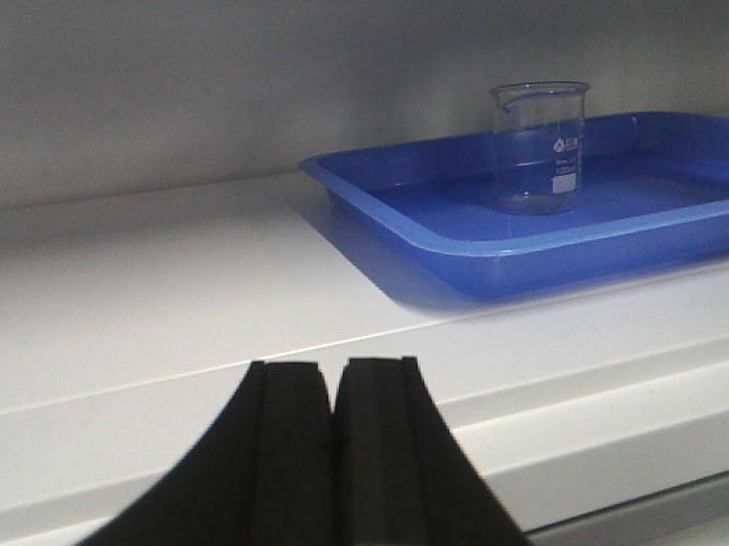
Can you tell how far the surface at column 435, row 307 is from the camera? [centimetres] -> around 28.3 cm
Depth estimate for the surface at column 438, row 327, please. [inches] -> around 10.5 in
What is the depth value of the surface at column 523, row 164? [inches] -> around 15.5 in
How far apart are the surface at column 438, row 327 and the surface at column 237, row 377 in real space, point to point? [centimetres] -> around 8.3 cm
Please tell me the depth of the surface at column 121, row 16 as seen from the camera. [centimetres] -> around 51.1 cm
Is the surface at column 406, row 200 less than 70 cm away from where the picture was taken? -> yes
